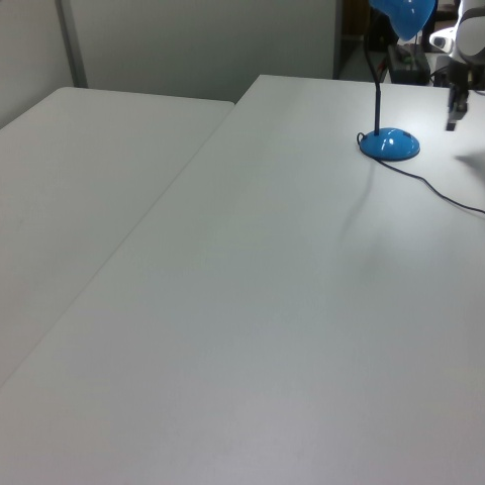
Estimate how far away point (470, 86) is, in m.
1.30
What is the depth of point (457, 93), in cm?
132.3
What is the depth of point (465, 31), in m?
1.12
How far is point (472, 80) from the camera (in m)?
1.29
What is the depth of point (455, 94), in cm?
134.1
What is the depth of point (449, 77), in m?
1.32
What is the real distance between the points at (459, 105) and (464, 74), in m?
0.07
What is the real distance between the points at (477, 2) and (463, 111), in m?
0.23
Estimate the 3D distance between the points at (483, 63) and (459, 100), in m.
0.19
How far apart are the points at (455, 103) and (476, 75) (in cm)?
7.7
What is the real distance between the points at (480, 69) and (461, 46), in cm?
16.9
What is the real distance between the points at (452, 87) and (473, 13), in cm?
26.2
